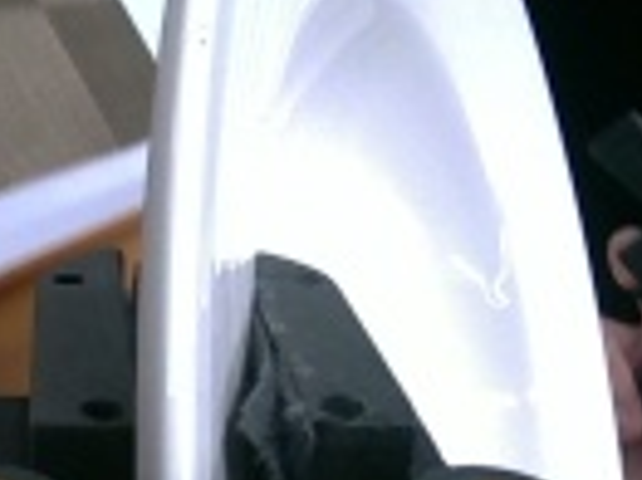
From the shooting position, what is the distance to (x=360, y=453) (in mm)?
81

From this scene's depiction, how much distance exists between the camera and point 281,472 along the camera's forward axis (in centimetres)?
8.3

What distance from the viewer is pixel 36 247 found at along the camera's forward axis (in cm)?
25.1

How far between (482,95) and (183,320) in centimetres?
15.5

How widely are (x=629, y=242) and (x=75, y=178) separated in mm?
237

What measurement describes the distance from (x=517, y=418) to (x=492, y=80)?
66 millimetres

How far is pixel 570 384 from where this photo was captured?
219mm

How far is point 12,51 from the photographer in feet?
0.952

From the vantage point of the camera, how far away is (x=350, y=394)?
86mm

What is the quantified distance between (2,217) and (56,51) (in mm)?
79

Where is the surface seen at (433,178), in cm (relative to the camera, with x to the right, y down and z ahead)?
(2.0, -1.1, 21.5)

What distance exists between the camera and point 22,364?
0.748ft

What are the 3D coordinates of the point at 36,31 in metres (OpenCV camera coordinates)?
(-0.083, -0.061, 0.307)

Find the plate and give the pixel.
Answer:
[355, 110]

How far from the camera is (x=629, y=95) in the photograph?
1220 millimetres
